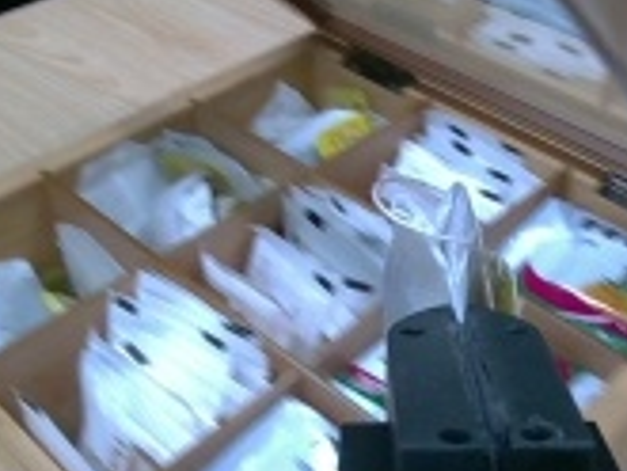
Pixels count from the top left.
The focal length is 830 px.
what depth is the point at column 606, row 188 at
Give it in cm. A rough figure will do. Just the number.
Answer: 30
is the point at column 222, row 210 behind the point at column 245, row 96 depth-wise
Return a boolean.
Answer: false
Could you estimate how much farther the point at column 70, row 180 is from the camera than the point at column 161, row 271? Give it in cm. A rough figure will do. Just the number.
Answer: 5
How far is the point at column 62, row 32 from me, looking through this camera? Give it in cm. A rough figure will do. Just the number.
Answer: 56
Need depth of the point at column 495, row 461 from the camera. Give it in cm. A rough figure will do. Just the number.
Answer: 8
What's the length of the vector from the point at column 70, row 180 to the point at column 606, row 188? Give it in cm. A rough figure will do. Just the number.
Answer: 20
Based on this photo, what's the distance between the point at column 62, row 32 and the point at column 245, row 96? Give it in cm. A rough figure will do. Just the number.
Answer: 24
